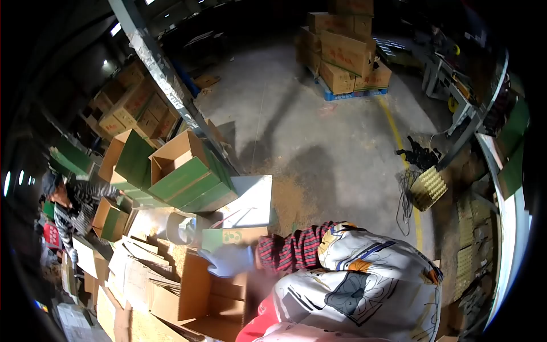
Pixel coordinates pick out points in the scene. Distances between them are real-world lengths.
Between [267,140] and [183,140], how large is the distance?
4.497 feet

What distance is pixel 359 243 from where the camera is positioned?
23.3 centimetres

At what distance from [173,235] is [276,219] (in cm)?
59.3

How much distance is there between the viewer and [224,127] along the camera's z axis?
7.286 feet

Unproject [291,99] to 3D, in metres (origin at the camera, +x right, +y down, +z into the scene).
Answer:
(0.294, -0.952, 2.196)

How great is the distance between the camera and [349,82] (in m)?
1.77

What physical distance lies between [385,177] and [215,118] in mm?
2219

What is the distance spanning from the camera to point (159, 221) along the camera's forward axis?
0.87 metres

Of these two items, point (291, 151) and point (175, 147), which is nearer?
point (175, 147)

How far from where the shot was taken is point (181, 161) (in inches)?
28.46

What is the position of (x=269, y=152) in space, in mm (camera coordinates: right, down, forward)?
(-7, -196, 1893)

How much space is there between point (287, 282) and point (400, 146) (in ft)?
6.46

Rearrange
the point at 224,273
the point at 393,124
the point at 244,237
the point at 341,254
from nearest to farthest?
the point at 341,254
the point at 224,273
the point at 244,237
the point at 393,124

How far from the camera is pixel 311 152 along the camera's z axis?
174.0cm

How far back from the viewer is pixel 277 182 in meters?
1.70

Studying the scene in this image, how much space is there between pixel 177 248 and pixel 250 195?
46.6cm

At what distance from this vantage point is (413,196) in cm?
127.3

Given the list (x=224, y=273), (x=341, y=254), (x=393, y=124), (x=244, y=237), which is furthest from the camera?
(x=393, y=124)

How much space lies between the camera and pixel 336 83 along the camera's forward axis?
5.891 ft

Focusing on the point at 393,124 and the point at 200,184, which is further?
the point at 393,124

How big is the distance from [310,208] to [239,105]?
1739 mm

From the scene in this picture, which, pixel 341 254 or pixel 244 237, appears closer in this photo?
pixel 341 254

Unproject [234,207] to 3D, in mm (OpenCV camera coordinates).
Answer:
(-173, 175, 826)
